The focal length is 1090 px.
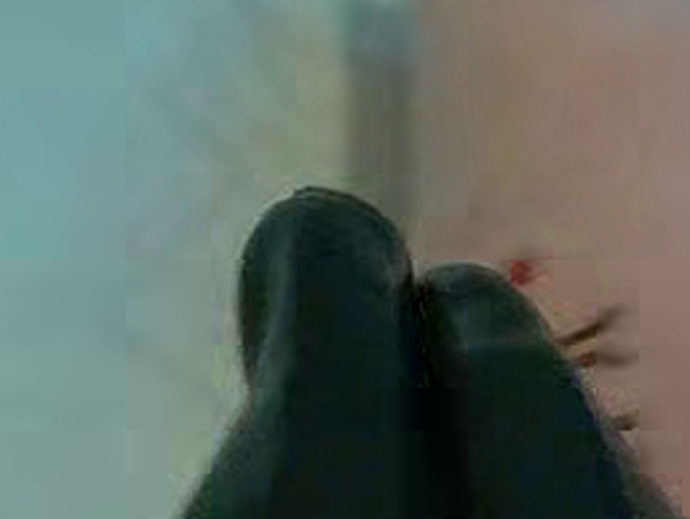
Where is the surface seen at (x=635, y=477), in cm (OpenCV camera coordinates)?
(1.8, 1.4, 7.0)

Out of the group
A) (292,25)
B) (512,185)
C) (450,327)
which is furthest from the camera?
(292,25)

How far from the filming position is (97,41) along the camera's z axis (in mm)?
353

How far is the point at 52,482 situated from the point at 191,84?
158 mm

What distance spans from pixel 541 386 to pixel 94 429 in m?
0.195

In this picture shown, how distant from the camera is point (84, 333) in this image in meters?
0.270

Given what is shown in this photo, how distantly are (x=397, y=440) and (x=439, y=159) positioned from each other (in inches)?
8.43

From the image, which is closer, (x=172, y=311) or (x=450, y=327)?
(x=450, y=327)

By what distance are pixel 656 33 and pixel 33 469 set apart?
17.3cm

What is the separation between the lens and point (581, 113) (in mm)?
242

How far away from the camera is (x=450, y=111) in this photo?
285mm

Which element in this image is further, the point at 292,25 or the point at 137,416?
the point at 292,25

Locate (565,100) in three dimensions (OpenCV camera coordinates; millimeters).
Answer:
(50, -36, 249)

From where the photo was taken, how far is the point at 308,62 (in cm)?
38.6

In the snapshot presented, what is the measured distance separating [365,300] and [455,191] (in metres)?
0.185

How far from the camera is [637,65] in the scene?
0.245 metres

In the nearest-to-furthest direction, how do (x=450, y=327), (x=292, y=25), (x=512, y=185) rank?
(x=450, y=327)
(x=512, y=185)
(x=292, y=25)

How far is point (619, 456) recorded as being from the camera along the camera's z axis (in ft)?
0.233

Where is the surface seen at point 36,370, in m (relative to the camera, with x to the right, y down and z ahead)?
(-0.074, 0.027, 0.257)

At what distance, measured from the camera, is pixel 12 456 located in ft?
0.787

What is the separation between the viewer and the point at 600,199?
0.717ft

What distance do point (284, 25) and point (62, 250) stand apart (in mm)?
149
